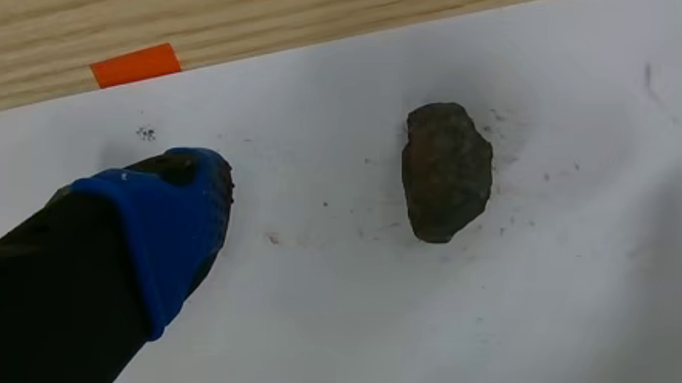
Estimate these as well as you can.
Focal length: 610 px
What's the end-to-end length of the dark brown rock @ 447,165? approximately 3.1 cm
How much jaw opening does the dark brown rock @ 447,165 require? approximately 2.0 cm
